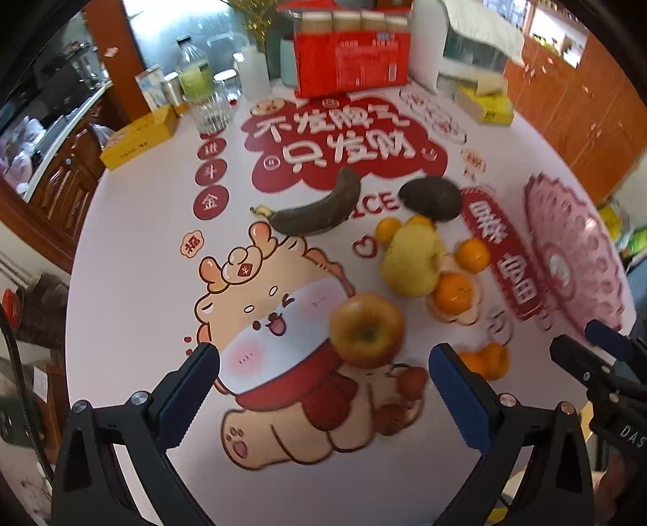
Q: Has the spot at (232, 73) got more than 90cm of space between it and the camera?
A: No
Q: Has the spot at (485, 337) got more than 10cm of space between it and the camera?
A: Yes
Q: Has the spot at (373, 225) got more than 70cm of space between it and the camera?
A: No
Q: Has the spot at (203, 231) got more than 20cm of space between it and the camera?
A: Yes
Q: Has the spot at (510, 184) got more than 10cm of space between it and the camera?
A: Yes
